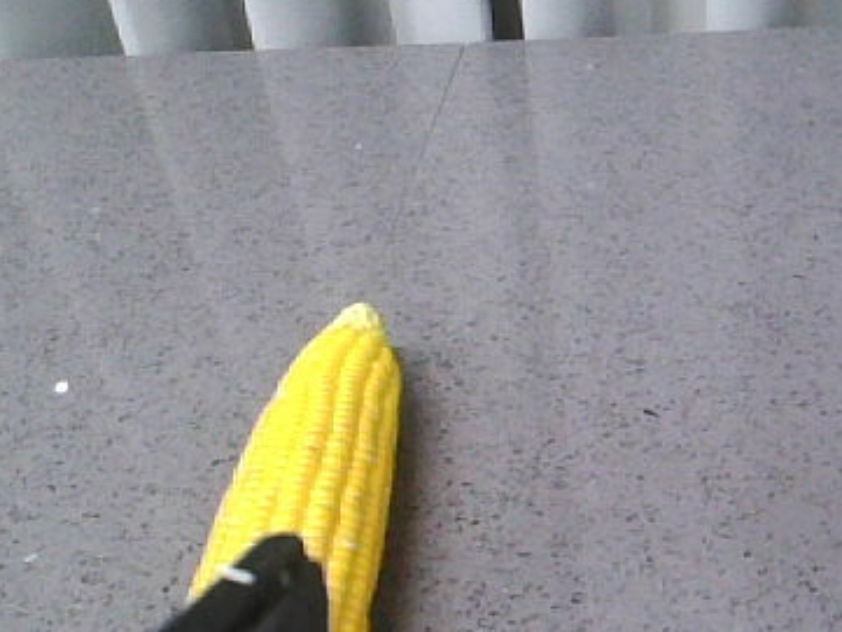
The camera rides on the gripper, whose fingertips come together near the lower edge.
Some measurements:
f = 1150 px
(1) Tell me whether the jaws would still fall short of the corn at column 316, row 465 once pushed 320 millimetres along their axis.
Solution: No.
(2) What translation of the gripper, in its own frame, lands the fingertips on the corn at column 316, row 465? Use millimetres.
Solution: Left: 83 millimetres, down: 96 millimetres, forward: 201 millimetres.
